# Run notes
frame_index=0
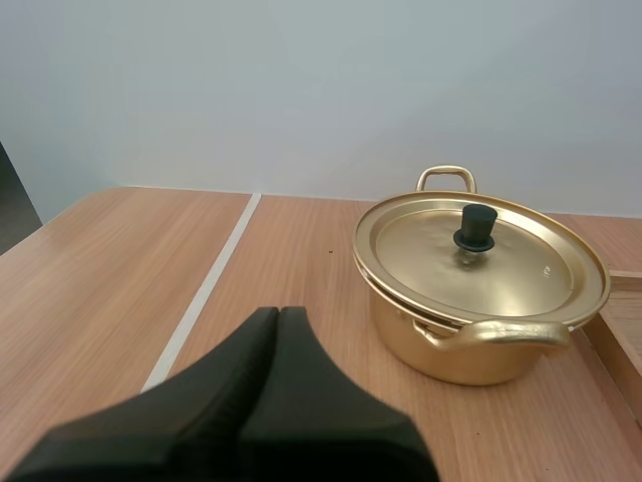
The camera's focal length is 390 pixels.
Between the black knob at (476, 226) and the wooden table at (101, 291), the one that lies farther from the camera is the wooden table.
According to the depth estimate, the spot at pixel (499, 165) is 457 millimetres from the camera.
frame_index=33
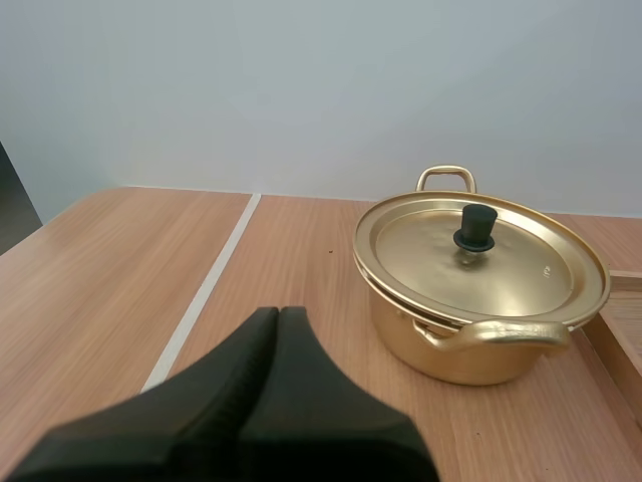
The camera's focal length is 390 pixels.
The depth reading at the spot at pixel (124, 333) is 307 millimetres.
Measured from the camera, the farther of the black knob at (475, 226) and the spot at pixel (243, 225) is the spot at pixel (243, 225).
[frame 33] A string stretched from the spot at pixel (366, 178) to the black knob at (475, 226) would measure 236 millimetres.
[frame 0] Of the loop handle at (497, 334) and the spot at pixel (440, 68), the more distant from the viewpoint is the spot at pixel (440, 68).
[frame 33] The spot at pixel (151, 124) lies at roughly 482 millimetres from the camera.
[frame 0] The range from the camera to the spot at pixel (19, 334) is 304 millimetres.
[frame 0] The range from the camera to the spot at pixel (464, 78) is 412 millimetres.
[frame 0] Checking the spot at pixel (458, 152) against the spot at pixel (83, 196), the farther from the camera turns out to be the spot at pixel (83, 196).
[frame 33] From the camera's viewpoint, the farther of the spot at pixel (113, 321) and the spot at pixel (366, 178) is the spot at pixel (366, 178).
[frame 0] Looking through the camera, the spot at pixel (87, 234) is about 437 millimetres away.
